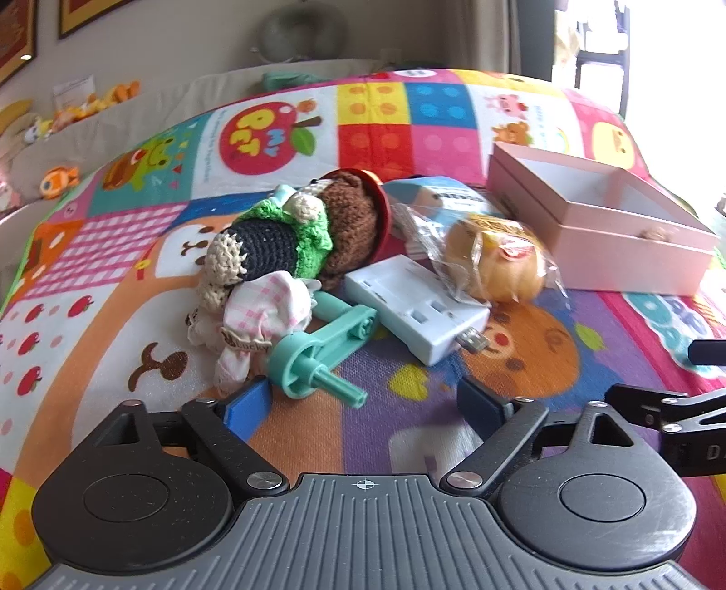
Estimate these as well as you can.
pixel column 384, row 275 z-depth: 205 millimetres
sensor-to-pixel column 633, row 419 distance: 107 millimetres
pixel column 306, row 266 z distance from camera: 171 millimetres
